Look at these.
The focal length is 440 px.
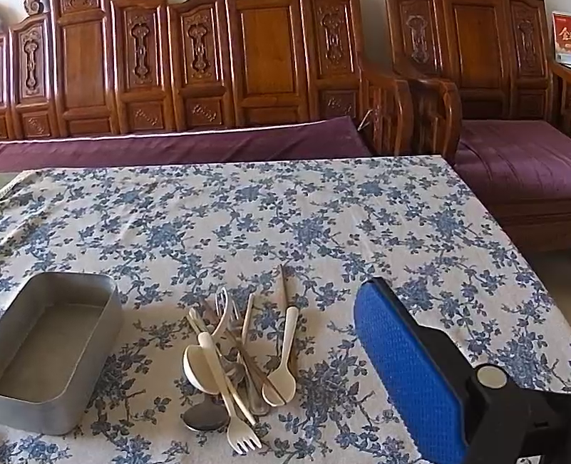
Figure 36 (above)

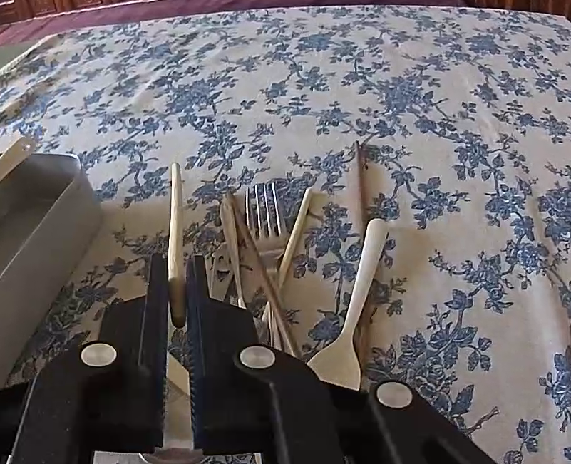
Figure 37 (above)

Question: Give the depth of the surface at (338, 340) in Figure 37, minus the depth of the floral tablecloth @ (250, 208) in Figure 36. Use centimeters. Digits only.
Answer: -51.7

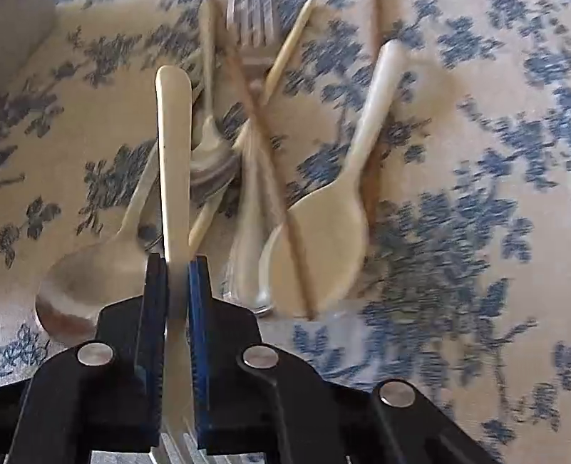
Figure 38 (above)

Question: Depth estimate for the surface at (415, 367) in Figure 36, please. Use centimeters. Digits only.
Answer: 9.4

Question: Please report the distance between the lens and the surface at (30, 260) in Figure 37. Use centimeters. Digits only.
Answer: 24.3

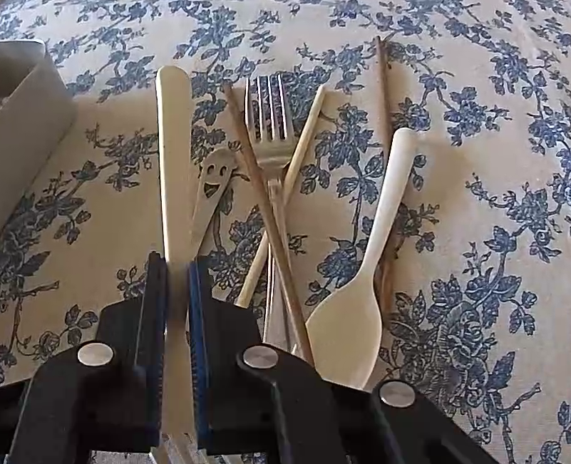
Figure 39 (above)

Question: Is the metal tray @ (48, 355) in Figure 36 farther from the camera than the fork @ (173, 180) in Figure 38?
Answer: yes

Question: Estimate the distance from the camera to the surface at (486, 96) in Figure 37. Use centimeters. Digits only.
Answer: 41.0

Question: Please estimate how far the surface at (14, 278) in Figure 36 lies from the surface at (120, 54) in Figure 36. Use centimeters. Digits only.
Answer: 116.9

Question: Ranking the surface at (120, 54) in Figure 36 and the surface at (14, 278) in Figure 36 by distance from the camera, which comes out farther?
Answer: surface at (120, 54) in Figure 36

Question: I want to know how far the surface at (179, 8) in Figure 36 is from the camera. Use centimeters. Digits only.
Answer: 140.3

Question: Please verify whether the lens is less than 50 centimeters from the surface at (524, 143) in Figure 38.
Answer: yes

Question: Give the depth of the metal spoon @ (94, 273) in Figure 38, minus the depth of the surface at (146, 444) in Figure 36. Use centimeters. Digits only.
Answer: -20.8

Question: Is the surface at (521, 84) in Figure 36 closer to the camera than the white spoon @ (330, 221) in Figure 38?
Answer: no

